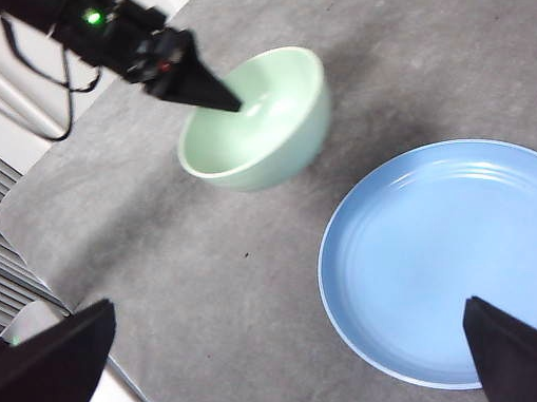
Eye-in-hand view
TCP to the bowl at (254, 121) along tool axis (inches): 13.4
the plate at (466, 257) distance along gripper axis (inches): 8.3
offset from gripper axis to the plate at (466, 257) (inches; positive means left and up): [-5.2, -3.8]
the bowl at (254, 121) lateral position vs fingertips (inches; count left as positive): 1.3
